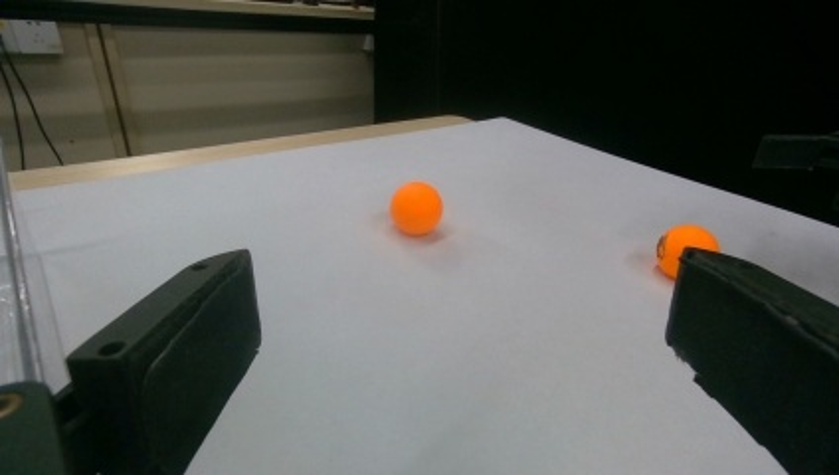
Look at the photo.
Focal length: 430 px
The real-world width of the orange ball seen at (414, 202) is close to 3.7 centimetres.
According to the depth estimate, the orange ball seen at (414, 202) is 30.8 centimetres from the camera.
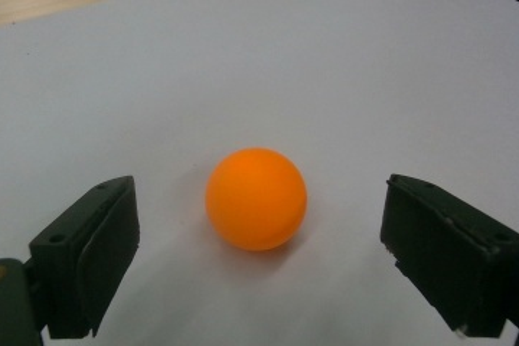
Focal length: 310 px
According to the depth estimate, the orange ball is 10.8 centimetres from the camera.
